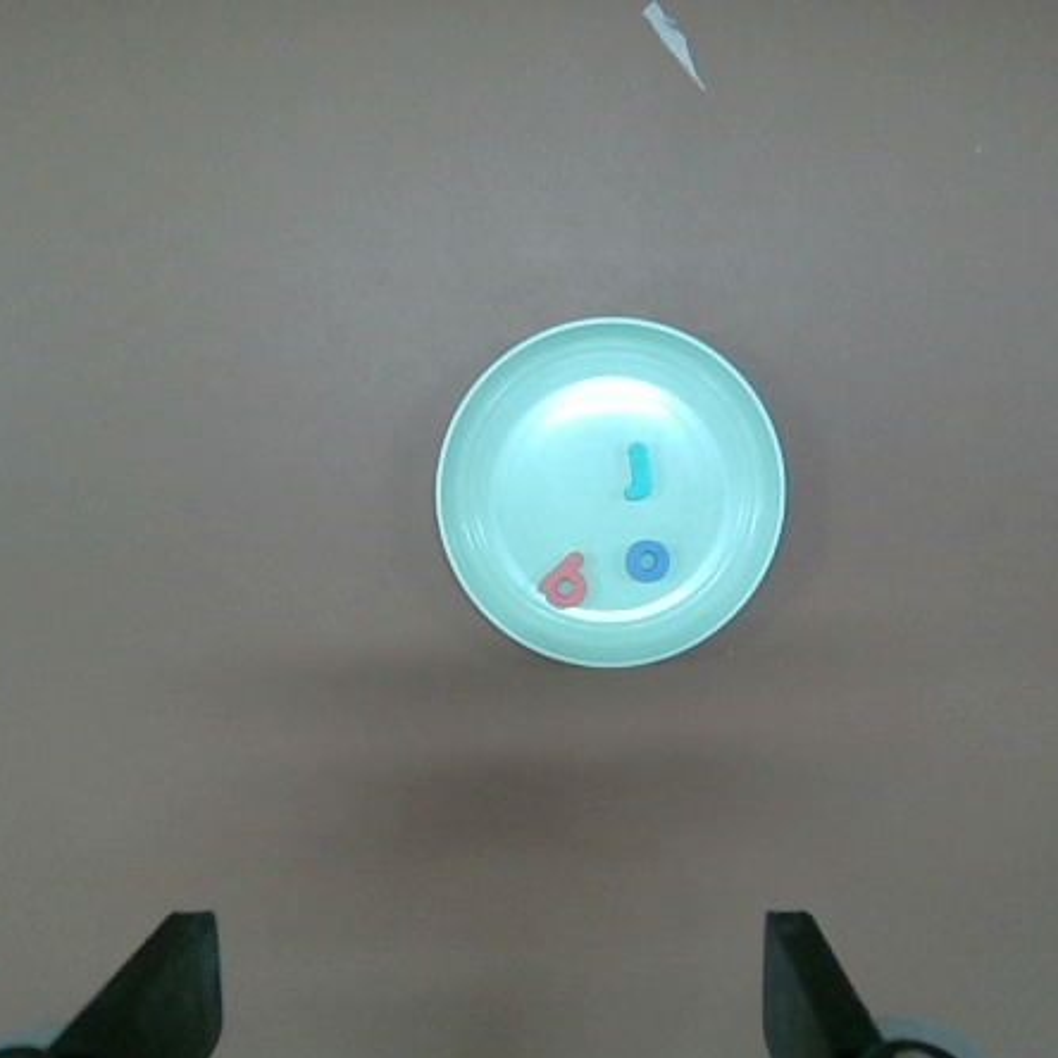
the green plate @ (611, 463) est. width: 196 millimetres.
